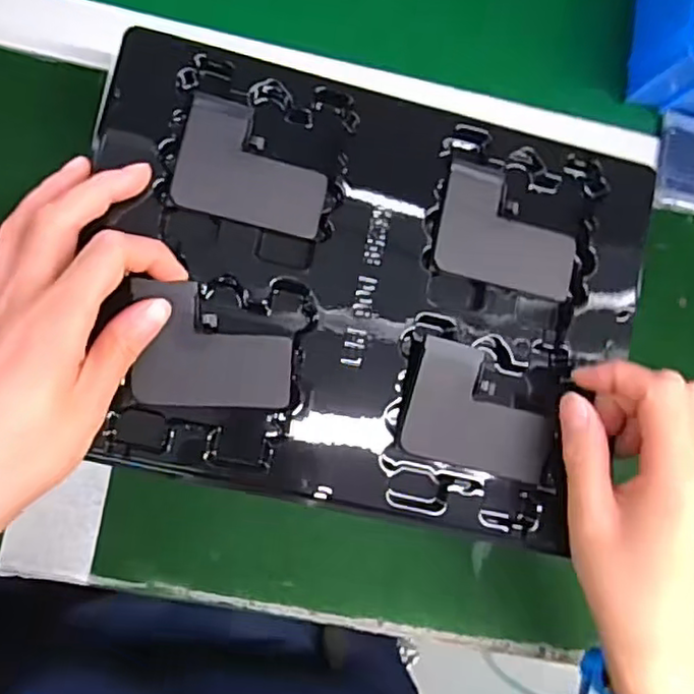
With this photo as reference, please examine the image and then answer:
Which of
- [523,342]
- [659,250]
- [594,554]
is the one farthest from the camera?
[659,250]

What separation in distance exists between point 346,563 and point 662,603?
0.546ft

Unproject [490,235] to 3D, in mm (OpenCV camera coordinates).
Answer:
(75, -60, 355)

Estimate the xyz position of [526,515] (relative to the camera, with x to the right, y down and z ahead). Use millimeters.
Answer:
(91, 85, 347)

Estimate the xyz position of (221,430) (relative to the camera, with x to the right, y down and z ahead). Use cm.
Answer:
(-6.2, 4.0, 32.4)

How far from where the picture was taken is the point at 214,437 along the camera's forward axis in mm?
323

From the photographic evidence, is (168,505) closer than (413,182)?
No

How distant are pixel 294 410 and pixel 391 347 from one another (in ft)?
0.189

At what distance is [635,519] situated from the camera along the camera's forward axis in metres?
0.303

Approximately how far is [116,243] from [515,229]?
0.204 metres

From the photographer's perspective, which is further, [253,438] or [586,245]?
[586,245]

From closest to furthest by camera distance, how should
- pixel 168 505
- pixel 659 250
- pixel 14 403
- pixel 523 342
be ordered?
pixel 14 403
pixel 523 342
pixel 168 505
pixel 659 250

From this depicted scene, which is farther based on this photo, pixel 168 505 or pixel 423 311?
pixel 168 505

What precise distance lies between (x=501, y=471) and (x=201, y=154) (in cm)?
22.2

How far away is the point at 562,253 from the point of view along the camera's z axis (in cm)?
36.0

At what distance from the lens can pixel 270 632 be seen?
1.271ft

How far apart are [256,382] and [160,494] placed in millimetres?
110

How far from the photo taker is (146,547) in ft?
1.250

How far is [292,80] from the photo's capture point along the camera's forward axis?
333 mm

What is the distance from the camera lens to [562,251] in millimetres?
360

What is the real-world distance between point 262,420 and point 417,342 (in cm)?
8.7

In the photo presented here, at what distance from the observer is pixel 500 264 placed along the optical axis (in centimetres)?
35.5

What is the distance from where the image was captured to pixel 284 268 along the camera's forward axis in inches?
13.14
